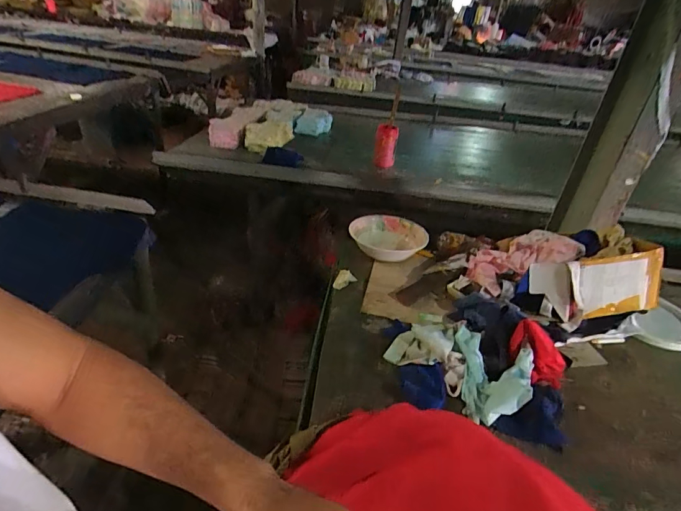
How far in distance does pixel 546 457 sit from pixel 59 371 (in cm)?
63.7

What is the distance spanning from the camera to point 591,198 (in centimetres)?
101.5

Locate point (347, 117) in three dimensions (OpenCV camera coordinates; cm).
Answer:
(4.4, -92.4, 266.1)

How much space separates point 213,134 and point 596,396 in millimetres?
1673

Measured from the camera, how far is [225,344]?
1972mm

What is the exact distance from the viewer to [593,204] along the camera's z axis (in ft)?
3.301

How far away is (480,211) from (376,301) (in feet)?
2.964

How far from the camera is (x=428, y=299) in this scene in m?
0.873

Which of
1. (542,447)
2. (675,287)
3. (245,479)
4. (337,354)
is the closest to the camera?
(245,479)

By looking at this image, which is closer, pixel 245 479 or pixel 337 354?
pixel 245 479

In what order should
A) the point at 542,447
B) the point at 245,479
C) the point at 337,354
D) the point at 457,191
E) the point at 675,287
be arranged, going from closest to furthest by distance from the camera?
the point at 245,479
the point at 542,447
the point at 337,354
the point at 675,287
the point at 457,191

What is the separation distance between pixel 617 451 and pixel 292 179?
130.1 cm

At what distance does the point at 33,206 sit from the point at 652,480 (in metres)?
1.450

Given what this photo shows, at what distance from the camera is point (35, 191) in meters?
1.079

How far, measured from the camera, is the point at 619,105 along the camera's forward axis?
995mm

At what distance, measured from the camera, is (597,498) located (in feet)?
1.803

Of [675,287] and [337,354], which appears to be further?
[675,287]

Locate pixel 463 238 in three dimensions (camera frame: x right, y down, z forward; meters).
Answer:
(0.327, -0.045, 1.050)

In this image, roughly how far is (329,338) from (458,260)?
38.7 centimetres

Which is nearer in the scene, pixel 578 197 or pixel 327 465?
pixel 327 465

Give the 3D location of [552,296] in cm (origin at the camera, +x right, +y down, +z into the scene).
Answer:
(44.0, 8.5, 82.4)

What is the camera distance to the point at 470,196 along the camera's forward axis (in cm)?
155.4

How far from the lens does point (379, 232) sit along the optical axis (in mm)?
1063
